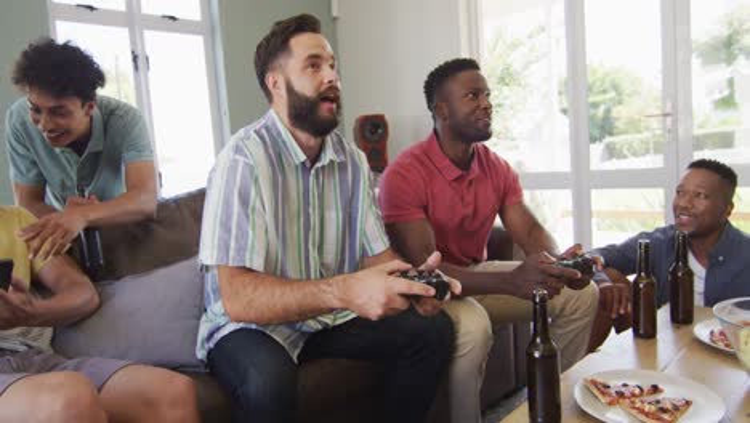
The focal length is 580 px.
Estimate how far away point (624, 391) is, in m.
1.013
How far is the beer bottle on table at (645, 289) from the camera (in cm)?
136.8
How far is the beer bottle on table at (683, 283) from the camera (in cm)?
145.2
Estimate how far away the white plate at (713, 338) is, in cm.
132.4
